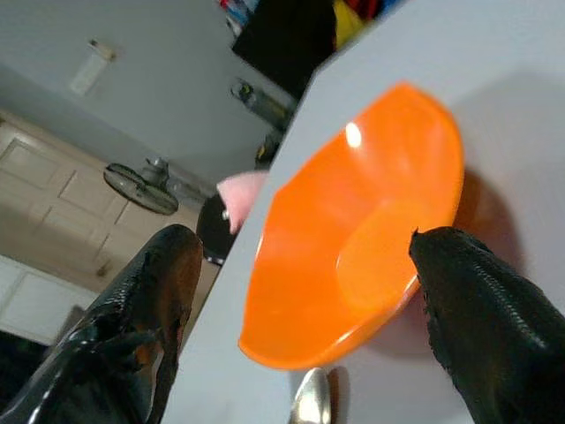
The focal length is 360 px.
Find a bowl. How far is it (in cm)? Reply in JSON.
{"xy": [334, 274], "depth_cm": 30.6}
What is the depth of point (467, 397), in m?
0.076
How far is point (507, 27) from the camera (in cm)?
28.0
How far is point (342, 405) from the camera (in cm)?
24.2
